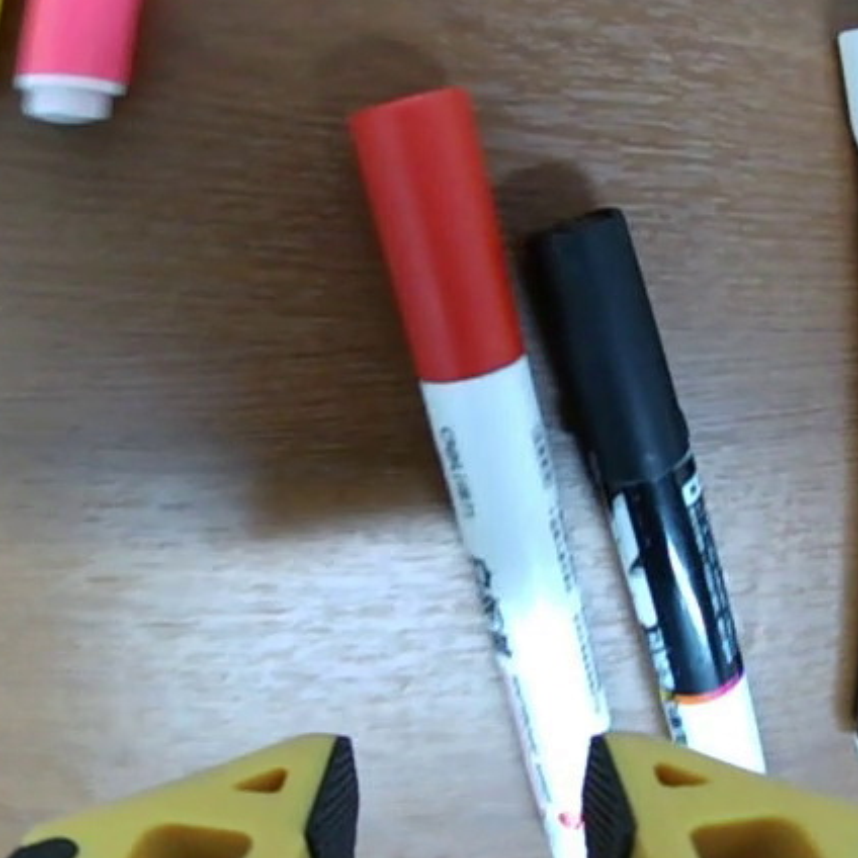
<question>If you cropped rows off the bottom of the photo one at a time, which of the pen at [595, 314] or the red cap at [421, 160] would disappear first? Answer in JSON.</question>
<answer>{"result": "the pen"}</answer>
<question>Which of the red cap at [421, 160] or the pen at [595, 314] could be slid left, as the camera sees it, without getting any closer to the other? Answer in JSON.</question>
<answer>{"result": "the red cap"}</answer>
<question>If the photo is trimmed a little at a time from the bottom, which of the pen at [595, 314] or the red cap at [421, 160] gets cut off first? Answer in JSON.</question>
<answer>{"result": "the pen"}</answer>
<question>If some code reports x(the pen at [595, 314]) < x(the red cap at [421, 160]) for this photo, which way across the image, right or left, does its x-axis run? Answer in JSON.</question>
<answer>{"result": "left"}</answer>
